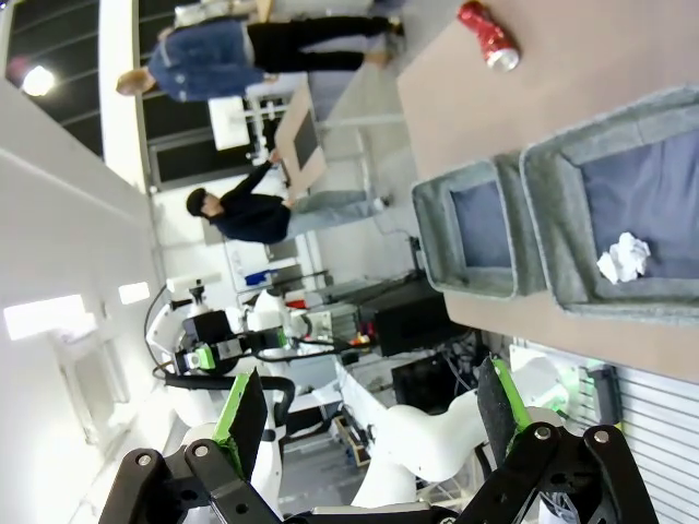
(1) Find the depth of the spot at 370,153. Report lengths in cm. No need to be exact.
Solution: 345 cm
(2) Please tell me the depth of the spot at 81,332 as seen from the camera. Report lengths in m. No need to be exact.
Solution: 2.44 m
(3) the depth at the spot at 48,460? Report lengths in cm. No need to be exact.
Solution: 149 cm
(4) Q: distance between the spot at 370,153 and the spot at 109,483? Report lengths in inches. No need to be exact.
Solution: 130 in
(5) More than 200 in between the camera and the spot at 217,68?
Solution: No
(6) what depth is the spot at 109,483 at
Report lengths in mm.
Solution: 2015 mm
